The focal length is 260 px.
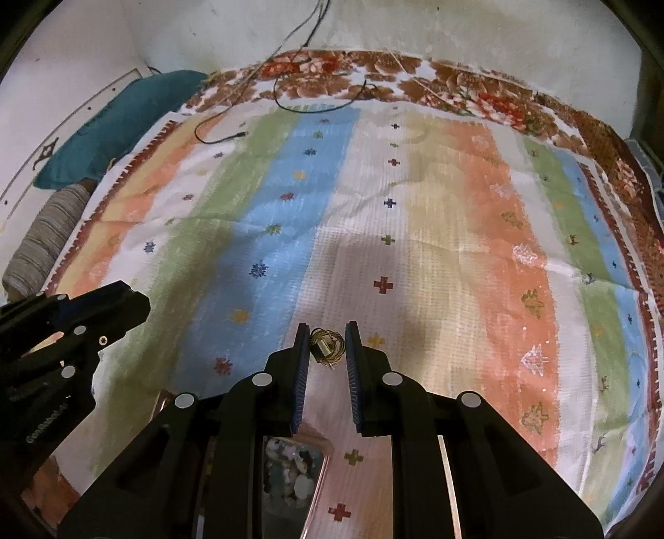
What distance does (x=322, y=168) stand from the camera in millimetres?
368

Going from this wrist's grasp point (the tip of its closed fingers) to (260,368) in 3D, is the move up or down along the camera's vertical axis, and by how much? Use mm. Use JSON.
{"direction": "down", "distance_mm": 56}

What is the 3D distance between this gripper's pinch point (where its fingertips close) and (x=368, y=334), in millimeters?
109

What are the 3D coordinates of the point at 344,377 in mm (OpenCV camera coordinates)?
(12, 95, 212)

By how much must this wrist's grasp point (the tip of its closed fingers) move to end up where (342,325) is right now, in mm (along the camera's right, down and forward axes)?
(9, 15, 109)

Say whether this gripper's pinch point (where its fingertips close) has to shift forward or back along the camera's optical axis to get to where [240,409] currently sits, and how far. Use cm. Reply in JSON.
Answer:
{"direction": "back", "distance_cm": 6.7}

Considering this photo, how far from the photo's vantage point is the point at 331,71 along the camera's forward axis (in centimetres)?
59.1

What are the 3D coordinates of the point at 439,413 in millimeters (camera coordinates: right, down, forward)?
(34, 45, 66)

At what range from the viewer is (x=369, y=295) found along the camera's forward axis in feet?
0.82

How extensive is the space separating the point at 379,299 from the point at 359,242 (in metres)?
0.07

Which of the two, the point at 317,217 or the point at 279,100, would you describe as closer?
the point at 317,217

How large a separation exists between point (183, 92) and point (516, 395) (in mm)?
1083

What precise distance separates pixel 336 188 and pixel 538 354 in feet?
1.09

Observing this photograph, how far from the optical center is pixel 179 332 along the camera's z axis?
9.52 inches

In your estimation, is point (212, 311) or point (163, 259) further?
point (163, 259)

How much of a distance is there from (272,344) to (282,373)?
6.26 inches

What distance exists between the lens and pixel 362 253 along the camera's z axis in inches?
10.90

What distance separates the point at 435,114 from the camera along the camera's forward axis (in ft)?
1.51

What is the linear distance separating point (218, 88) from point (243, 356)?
0.83 m

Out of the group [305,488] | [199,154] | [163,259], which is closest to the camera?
[305,488]

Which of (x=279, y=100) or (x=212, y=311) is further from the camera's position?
(x=279, y=100)

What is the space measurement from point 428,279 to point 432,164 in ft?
0.69

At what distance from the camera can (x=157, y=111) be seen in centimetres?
54.3

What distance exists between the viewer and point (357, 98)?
1.676 ft

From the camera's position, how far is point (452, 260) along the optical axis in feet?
0.86

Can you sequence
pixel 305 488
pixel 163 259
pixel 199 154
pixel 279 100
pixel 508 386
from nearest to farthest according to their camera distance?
pixel 305 488, pixel 508 386, pixel 163 259, pixel 199 154, pixel 279 100

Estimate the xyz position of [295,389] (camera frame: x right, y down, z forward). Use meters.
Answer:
(-0.012, 0.039, 0.077)
